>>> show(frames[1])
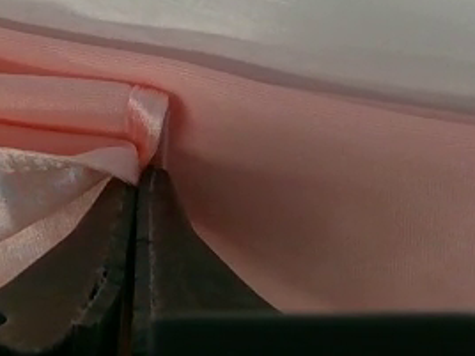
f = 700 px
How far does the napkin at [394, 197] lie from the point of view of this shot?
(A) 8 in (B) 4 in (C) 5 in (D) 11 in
C
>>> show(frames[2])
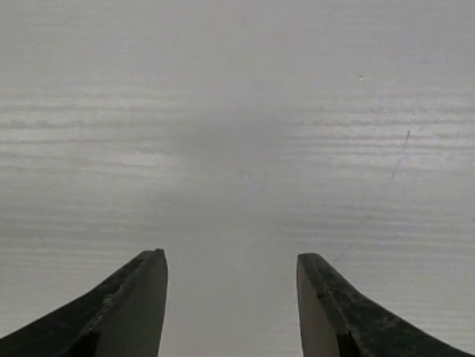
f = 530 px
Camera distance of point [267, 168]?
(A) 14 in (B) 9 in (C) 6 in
B
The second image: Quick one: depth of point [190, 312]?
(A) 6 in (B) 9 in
B
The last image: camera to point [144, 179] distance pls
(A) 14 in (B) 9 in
B
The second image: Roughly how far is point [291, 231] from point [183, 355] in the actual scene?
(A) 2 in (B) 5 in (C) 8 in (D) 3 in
D
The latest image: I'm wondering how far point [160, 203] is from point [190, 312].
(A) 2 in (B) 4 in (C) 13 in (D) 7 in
A
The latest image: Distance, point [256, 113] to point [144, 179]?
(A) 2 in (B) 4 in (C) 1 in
A
